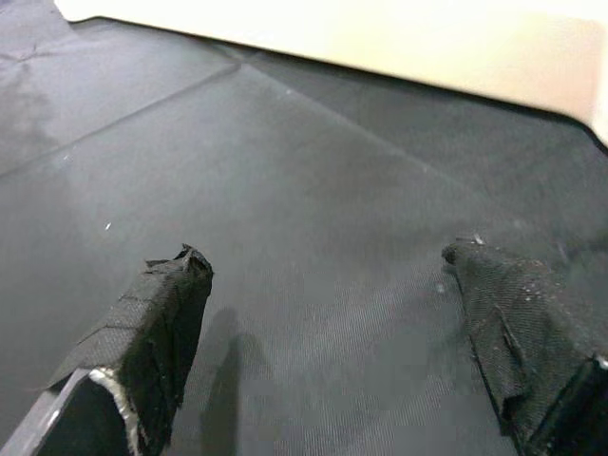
what is distance of the black cloth located at (304,190) to the camera
I need it in inches. No need to be exact. Leave out the unit.
6
What's the distance to the surface at (316,67) from the camera position? I need it in inches. No need to be exact. Leave out the unit.
9
Less than 7 in from the camera: is that where the surface at (439,355) is?
yes
